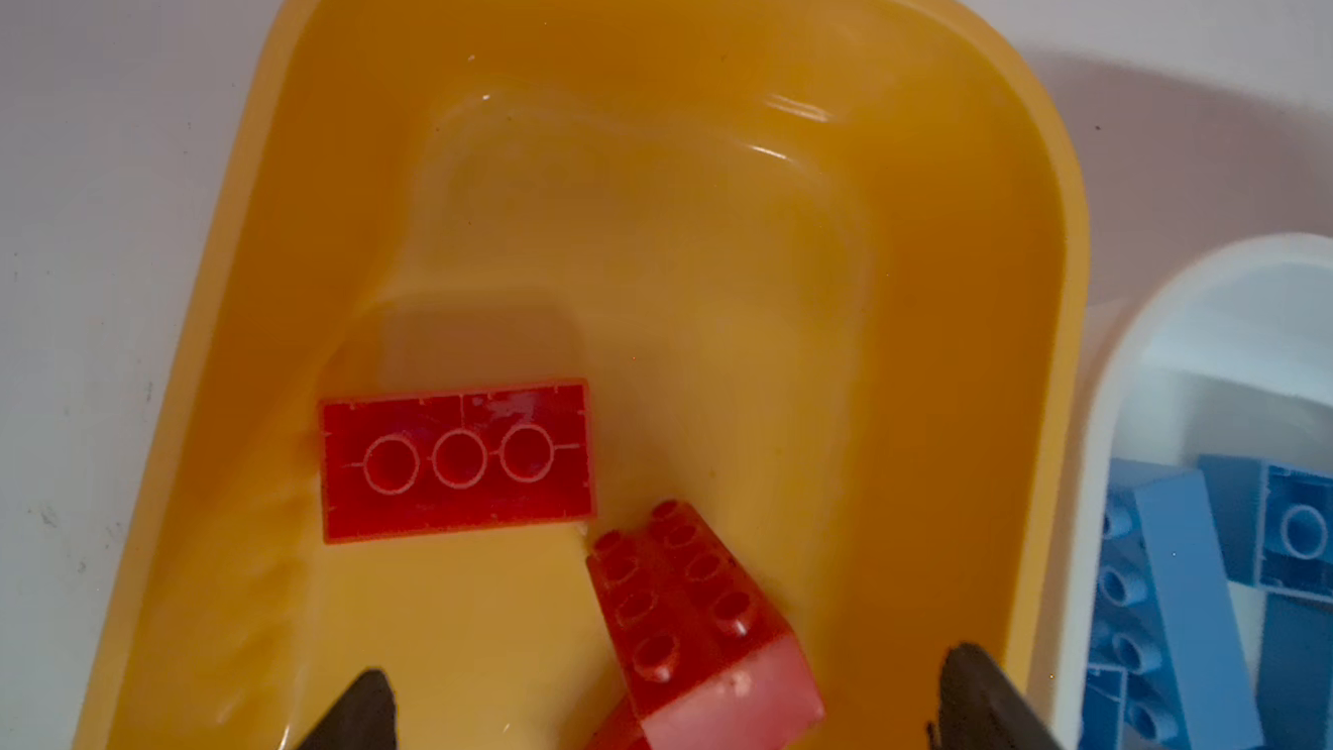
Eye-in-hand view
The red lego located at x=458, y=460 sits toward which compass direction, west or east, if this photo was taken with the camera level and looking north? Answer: west
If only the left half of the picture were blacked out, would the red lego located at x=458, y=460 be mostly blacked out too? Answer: yes
